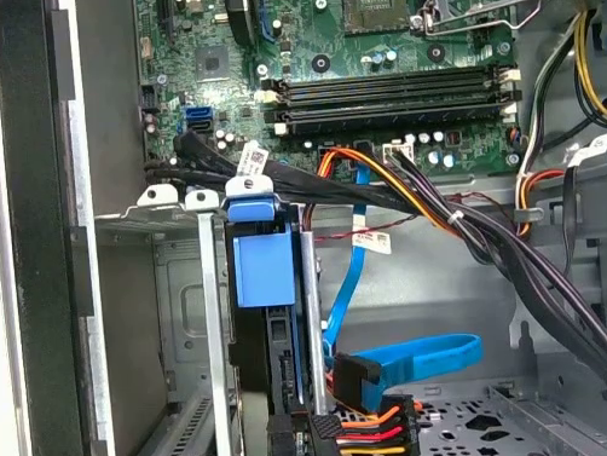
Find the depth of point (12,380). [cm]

32.8 centimetres

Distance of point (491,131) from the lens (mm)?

323 millimetres

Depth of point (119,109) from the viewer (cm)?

26.5 centimetres

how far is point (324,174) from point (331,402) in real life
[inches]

5.2 inches

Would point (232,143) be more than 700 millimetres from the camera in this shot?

No

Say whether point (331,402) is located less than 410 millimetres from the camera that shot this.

Yes

